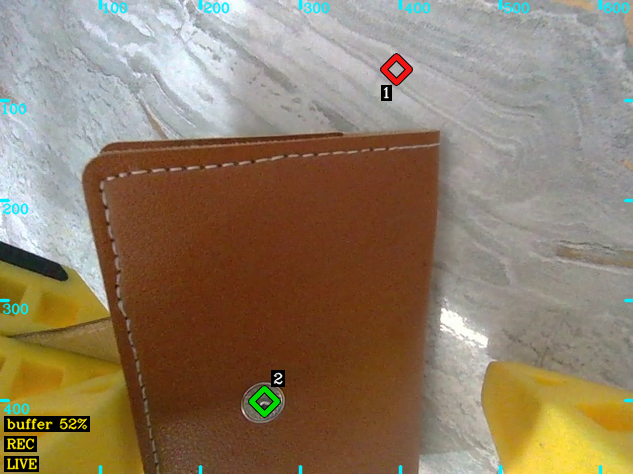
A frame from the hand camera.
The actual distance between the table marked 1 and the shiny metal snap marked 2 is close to 84 mm.
